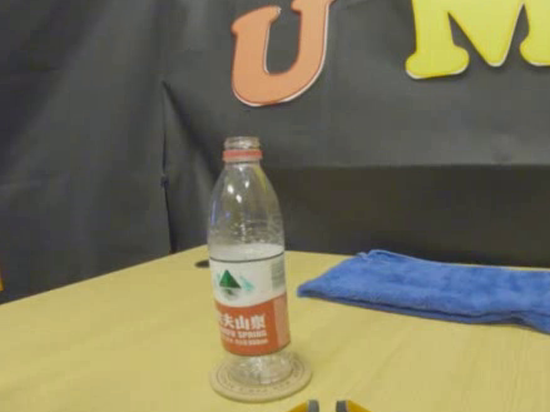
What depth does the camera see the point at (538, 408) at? That's 0.210 m.
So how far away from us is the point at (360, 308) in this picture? Somewhere near 0.475 m.
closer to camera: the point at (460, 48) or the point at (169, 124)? That's the point at (460, 48).
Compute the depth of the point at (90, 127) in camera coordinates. About 1.044 m.
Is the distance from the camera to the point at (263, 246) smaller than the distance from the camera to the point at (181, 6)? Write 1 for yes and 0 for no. 1
